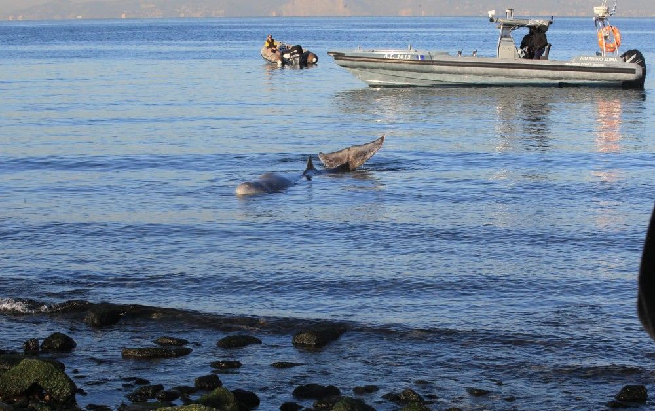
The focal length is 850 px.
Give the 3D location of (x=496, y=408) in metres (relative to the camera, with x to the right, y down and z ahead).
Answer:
(1.15, 1.39, 5.80)

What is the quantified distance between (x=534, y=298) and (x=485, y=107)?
1915 centimetres

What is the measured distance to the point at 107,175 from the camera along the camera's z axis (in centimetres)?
1560

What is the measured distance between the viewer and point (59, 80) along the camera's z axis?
38.8 m

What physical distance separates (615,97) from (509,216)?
19.3 m

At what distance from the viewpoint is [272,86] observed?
3566 cm

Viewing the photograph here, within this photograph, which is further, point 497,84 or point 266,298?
point 497,84

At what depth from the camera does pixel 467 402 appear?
5887 mm

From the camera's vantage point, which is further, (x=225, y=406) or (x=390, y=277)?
(x=390, y=277)

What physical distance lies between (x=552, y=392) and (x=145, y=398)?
2902 millimetres

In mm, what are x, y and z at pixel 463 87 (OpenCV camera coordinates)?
(5123, -4457, 31984)

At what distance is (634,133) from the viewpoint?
21.5m

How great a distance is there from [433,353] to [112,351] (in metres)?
2.64

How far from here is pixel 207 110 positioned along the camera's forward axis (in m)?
26.5

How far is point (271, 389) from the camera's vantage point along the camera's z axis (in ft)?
20.3

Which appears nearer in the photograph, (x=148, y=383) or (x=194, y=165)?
(x=148, y=383)

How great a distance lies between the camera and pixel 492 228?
448 inches

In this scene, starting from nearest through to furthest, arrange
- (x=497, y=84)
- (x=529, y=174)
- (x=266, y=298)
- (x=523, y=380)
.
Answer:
(x=523, y=380), (x=266, y=298), (x=529, y=174), (x=497, y=84)

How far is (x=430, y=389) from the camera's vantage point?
20.2 ft

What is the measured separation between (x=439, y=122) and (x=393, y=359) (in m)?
17.4

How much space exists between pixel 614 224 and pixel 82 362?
7.64m

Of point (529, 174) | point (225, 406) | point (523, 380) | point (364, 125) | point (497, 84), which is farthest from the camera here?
point (497, 84)

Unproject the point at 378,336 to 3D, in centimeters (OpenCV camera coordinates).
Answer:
(44, 114, 741)
